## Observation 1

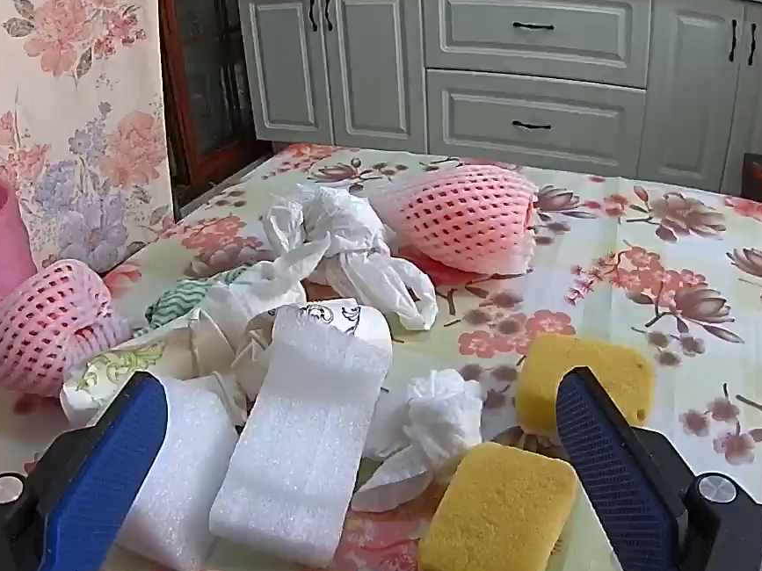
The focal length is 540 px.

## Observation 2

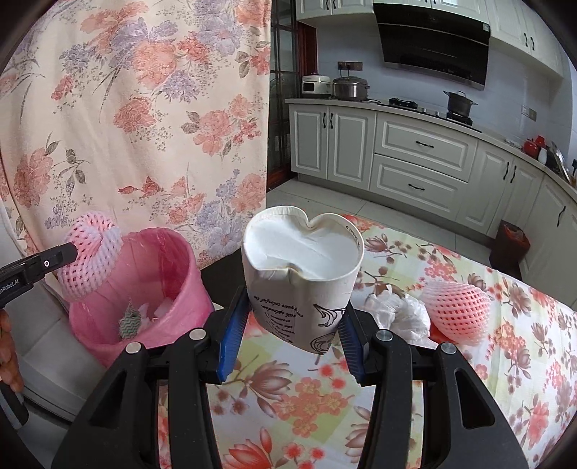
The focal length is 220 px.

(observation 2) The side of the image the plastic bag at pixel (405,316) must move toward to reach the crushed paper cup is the left.
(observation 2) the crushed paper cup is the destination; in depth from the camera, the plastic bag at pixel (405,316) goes closer
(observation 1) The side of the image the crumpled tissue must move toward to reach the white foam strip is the left.
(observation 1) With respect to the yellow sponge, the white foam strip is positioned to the left in the frame.
